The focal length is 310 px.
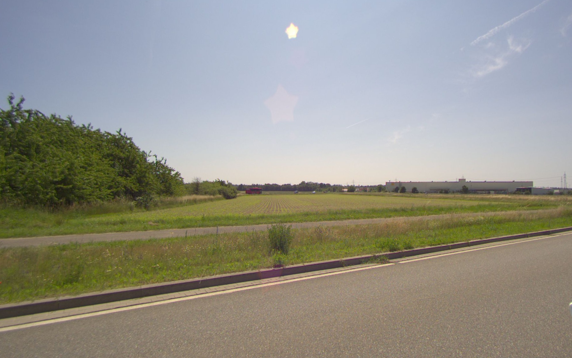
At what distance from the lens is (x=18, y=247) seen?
29.1ft

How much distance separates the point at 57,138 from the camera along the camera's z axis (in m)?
24.1

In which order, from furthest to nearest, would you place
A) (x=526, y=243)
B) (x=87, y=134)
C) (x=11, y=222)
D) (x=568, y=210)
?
(x=87, y=134) > (x=568, y=210) > (x=11, y=222) > (x=526, y=243)

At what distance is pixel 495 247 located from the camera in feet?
27.8

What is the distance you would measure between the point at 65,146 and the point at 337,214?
67.9 ft

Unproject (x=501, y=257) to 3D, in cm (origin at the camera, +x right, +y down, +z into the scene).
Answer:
(514, 180, 723)

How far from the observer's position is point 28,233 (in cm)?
1107

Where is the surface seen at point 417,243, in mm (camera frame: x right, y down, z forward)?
(3649, 1718, 8453)

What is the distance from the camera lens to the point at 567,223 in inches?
549

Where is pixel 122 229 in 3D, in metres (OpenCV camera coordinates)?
(-6.64, 1.96, 12.42)

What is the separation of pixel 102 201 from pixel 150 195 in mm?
6744

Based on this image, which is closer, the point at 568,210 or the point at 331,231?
the point at 331,231

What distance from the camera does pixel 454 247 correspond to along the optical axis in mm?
8719

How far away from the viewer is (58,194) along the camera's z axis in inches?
743

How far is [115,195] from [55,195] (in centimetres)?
792

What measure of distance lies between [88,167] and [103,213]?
3.29 metres

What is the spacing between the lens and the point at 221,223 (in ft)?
46.9

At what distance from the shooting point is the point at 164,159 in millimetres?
39967

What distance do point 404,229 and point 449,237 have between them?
1771 millimetres

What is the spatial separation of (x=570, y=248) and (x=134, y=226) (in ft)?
48.7

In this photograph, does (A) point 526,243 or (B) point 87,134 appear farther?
(B) point 87,134

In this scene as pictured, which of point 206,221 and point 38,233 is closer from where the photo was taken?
point 38,233

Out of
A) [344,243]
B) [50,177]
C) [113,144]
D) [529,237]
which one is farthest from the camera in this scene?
[113,144]
